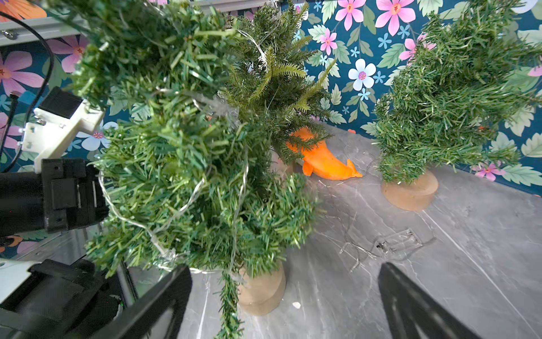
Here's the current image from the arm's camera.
Prompt: Figure out the three-component gripper-frame offset to the tree at (456, 93). In mm, please. Number only. Use signs: + is right and up and forward.
Response: [252, 52, 227]

Prompt: Exercise: find the lateral displacement from the fingertips to the orange dolphin toy. In mm, please. Number only. Count right as positive.
Response: 104

